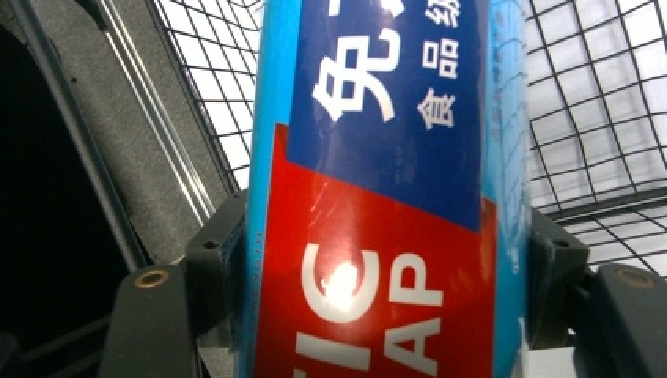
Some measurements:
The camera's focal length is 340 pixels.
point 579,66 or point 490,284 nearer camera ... point 490,284
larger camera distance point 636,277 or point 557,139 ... point 557,139
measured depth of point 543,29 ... 14.0 centimeters
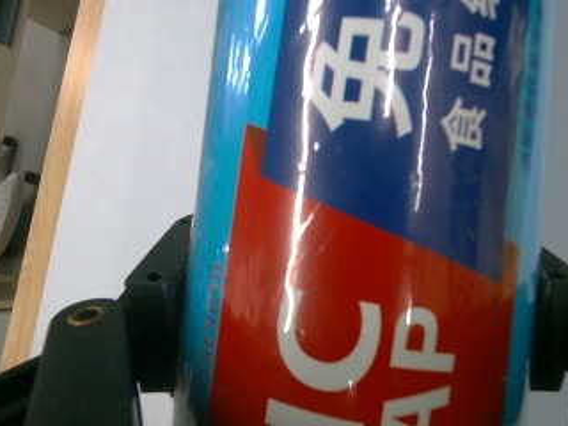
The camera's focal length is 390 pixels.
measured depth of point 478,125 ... 5.9 centimeters
